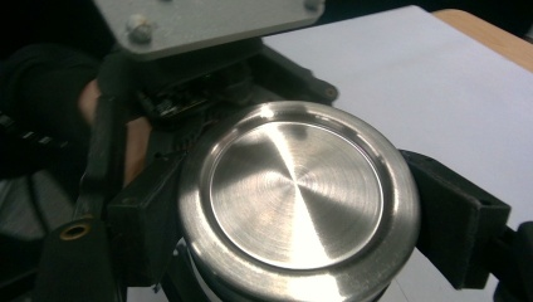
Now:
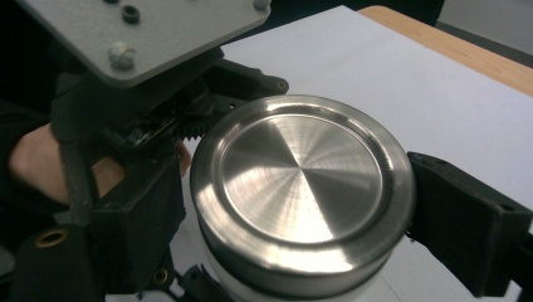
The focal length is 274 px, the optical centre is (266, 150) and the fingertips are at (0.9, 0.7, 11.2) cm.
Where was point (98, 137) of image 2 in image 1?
[135, 98]
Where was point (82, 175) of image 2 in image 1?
[107, 129]
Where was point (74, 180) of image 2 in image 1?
[99, 132]
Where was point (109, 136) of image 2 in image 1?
[141, 101]
